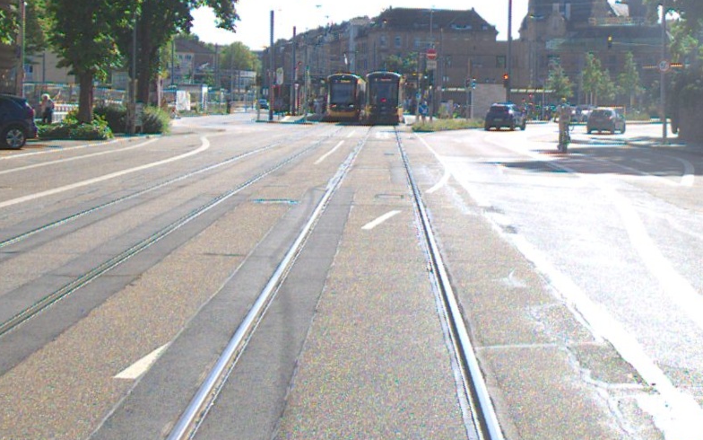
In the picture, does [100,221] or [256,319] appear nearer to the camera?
[256,319]

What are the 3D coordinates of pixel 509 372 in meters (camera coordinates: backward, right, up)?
(-8.41, 0.92, -0.83)

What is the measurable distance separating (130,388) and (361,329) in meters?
2.29

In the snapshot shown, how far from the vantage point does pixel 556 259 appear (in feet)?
48.5

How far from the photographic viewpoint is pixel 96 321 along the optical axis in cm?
1023

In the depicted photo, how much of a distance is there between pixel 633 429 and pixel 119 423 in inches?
97.5

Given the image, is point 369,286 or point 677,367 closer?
point 677,367

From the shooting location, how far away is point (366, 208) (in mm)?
20887

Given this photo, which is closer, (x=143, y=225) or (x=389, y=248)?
(x=389, y=248)

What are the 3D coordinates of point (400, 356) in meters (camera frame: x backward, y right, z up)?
(-8.94, 0.30, -0.79)

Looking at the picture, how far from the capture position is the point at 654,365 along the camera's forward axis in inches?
334

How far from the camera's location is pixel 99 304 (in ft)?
36.7

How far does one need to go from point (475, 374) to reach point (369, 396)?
1036 millimetres

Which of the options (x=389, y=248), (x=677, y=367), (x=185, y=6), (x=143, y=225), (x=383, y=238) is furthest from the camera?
(x=185, y=6)

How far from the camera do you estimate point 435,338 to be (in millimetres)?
9571

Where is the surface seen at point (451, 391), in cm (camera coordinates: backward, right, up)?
(-795, 55, -88)

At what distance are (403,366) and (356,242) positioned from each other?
760 cm

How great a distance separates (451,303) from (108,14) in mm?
54295

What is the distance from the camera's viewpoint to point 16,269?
13.3 m

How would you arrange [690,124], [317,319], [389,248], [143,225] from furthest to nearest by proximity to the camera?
[690,124]
[143,225]
[389,248]
[317,319]

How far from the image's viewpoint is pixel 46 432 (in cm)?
684

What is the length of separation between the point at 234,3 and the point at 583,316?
5711 cm

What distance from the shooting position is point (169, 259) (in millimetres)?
14068
